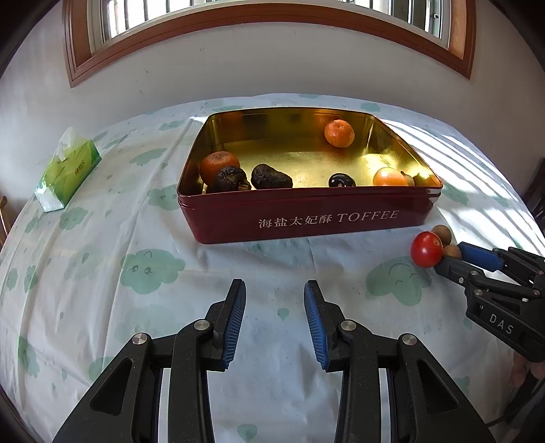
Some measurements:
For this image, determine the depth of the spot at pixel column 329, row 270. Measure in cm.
Looks like 15.3 centimeters.
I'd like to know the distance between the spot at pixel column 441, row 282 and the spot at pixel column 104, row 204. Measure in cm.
I get 38.8 centimeters.
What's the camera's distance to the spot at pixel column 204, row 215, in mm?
It's roughly 145 millimeters from the lens.
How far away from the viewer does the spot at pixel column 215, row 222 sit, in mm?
I'd estimate 151 millimeters.
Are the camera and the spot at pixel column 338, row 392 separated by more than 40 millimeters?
yep
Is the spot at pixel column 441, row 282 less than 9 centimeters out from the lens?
nope
